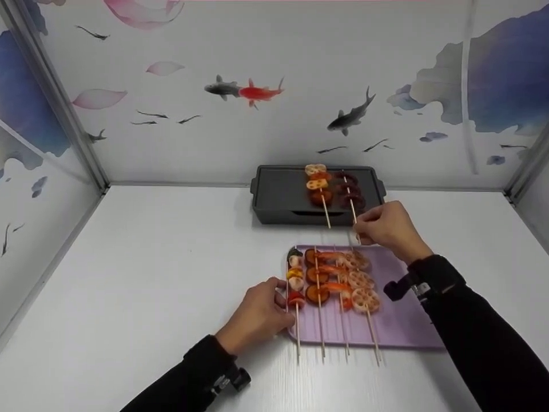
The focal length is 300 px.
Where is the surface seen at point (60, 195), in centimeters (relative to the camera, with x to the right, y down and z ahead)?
(-55.8, -2.7, 77.6)

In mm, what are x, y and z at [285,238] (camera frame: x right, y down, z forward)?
(27, 78, 737)

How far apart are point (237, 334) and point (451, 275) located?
1.112 ft

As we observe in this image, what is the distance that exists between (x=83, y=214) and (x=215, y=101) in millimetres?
502

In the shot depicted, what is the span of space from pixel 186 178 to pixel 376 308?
61.8 cm

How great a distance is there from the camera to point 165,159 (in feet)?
2.836

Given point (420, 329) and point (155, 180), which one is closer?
point (420, 329)

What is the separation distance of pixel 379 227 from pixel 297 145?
361 millimetres

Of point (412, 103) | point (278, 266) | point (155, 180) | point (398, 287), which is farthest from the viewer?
point (155, 180)

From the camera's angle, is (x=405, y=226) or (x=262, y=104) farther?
(x=262, y=104)

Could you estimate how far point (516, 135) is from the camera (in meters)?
0.775

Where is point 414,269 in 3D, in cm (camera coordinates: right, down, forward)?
(22.6, 10.2, 49.7)

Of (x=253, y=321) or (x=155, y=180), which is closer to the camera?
(x=253, y=321)

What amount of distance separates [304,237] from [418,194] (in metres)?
0.387

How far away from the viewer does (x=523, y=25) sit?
2.044 feet

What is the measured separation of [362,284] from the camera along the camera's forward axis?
2.031 ft

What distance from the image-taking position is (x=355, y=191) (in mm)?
720

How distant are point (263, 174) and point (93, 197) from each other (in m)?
0.539

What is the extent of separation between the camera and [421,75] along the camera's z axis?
2.278ft

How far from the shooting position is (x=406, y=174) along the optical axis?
0.871m

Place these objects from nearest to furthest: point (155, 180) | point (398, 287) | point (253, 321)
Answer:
1. point (253, 321)
2. point (398, 287)
3. point (155, 180)

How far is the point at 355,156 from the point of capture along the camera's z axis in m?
0.839

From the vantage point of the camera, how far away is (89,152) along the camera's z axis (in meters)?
0.851
